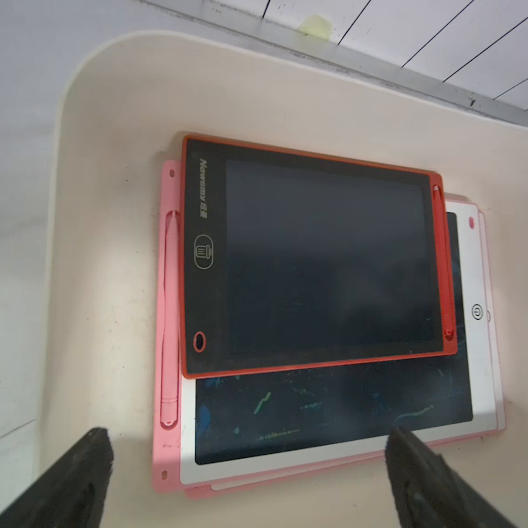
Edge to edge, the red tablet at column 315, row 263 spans 14.3 cm.
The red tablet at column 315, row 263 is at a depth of 21.4 cm.
